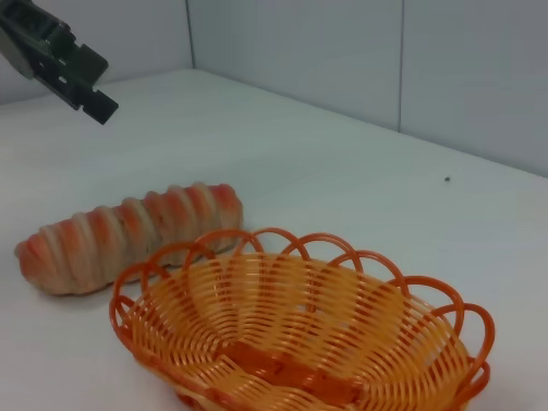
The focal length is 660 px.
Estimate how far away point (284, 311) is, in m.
0.359
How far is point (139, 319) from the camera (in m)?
0.332
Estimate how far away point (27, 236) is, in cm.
48.9
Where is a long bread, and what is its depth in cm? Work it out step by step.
Pixel: (126, 237)
Edge pixels: (23, 276), (236, 196)
Size in the image = √((236 − 23)² + (276 − 196)²) = 228 px
Actual size ≈ 14.2 cm
Depth = focal length × actual size ÷ size in the image = 660 × 14.2 ÷ 228 = 41.1 cm
